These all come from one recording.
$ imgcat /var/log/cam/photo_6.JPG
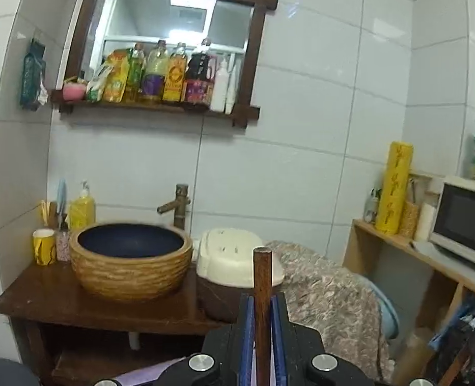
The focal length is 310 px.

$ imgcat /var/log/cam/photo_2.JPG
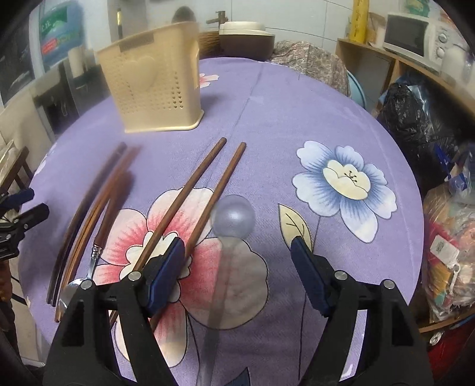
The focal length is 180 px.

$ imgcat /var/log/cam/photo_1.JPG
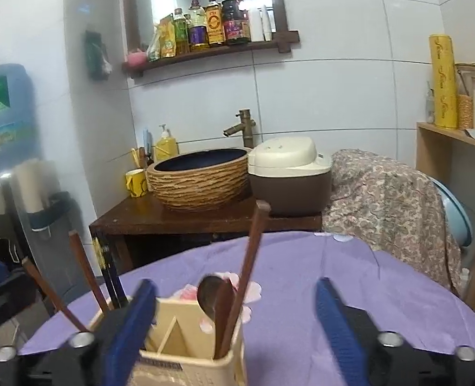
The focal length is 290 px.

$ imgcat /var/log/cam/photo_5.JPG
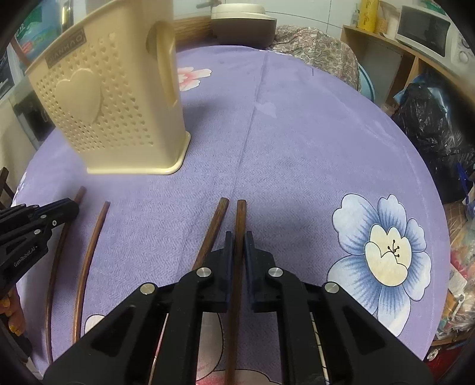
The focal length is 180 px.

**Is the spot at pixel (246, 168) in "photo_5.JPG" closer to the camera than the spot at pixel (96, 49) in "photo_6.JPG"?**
yes

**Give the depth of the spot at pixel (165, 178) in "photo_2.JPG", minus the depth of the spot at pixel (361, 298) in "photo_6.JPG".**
-65.6 cm

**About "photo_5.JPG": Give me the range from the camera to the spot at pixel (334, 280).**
10.9 cm

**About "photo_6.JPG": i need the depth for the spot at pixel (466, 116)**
91.5 cm

